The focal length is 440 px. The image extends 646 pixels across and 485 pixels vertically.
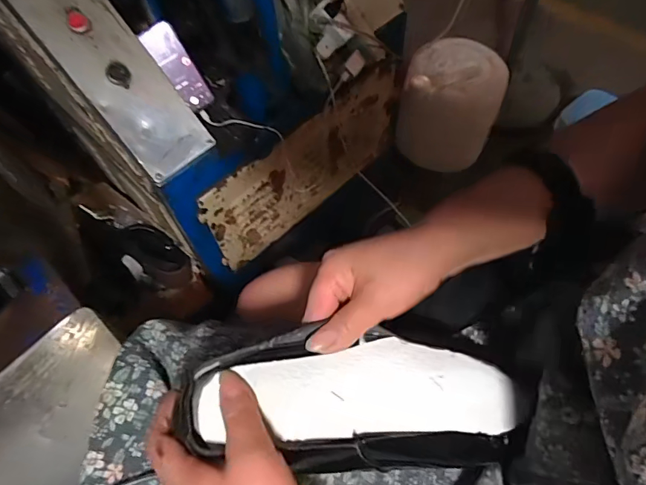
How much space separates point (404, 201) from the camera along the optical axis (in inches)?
58.13

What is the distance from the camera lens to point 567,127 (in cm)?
138.5

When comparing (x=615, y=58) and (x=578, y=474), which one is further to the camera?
(x=615, y=58)

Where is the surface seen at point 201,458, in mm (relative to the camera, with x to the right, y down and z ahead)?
(-73, 130, 265)

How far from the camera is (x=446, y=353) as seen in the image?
0.332 meters

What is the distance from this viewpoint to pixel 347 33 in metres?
0.858

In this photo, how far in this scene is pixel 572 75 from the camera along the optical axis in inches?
69.94

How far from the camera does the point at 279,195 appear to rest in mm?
1007

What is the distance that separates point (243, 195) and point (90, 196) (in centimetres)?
43.6

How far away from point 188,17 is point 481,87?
839 millimetres

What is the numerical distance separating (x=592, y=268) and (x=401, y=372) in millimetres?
205

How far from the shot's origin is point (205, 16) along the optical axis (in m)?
0.926

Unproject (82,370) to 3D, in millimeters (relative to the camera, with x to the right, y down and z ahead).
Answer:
(-248, 132, 456)

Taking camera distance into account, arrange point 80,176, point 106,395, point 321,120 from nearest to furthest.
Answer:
point 106,395
point 321,120
point 80,176

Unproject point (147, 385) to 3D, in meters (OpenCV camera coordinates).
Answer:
(-0.173, 0.141, 0.435)

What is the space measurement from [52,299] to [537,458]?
588 millimetres

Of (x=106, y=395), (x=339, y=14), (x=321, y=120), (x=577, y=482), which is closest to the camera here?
(x=577, y=482)

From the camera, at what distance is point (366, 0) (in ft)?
3.004

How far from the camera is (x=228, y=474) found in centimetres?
25.1

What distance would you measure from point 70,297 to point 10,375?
147mm

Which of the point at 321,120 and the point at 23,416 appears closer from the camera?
the point at 23,416

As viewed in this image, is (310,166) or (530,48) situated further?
(530,48)

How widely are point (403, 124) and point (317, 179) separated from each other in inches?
16.01
